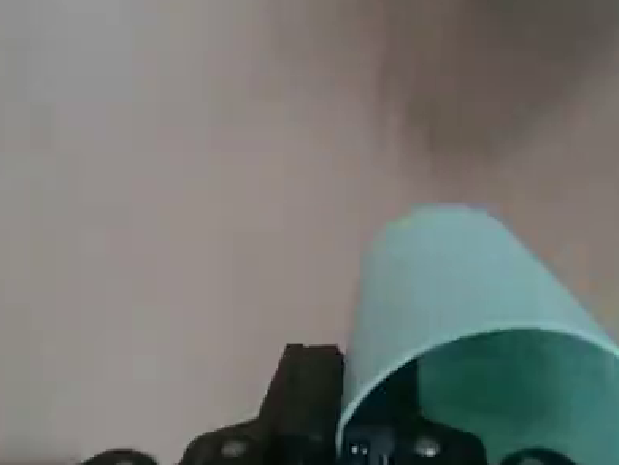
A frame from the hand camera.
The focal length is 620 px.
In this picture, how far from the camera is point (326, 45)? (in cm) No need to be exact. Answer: 23
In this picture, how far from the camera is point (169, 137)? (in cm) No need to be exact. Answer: 25
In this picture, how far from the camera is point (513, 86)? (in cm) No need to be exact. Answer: 24
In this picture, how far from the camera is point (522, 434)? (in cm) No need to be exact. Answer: 17
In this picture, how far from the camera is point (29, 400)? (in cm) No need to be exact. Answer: 34
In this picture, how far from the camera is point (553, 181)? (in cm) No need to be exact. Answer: 27
